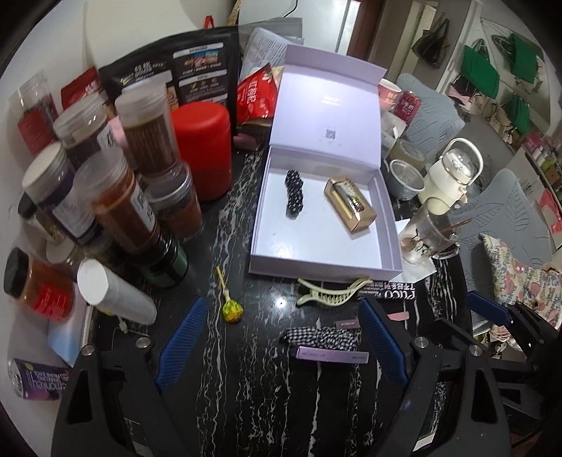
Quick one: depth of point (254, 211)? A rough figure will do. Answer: Point (254, 211) sits about 0.36 metres away.
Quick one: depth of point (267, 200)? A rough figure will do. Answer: Point (267, 200) sits about 0.37 metres away.
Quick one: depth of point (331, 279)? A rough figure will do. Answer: Point (331, 279) sits about 0.31 metres away.
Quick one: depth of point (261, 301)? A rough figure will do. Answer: Point (261, 301) sits about 0.29 metres away.
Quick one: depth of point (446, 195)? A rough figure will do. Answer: Point (446, 195) sits about 0.35 metres away.
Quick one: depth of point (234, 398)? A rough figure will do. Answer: Point (234, 398) sits about 0.22 metres away.
